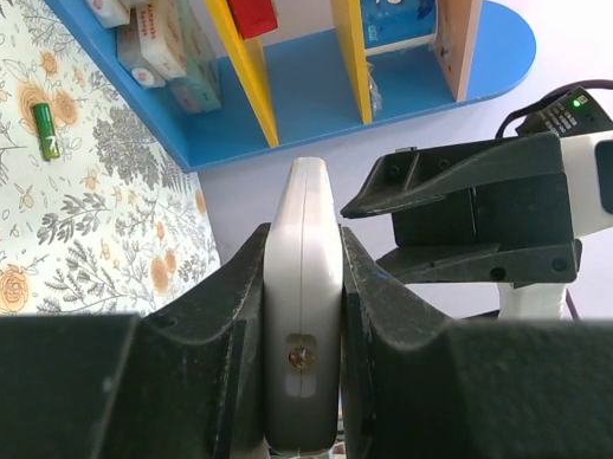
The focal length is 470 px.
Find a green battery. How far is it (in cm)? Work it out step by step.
Location: (49, 128)
Opposite edges: (39, 102), (53, 159)
Apparent size = sqrt((53 - 39)**2 + (159 - 102)**2) = 59 px
True size ~ 4.4 cm
Distance = focal length * true size / apparent size = 470 * 4.4 / 59 = 35.1 cm
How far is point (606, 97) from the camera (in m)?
0.747
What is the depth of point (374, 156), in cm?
76.0
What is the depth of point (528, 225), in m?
0.255
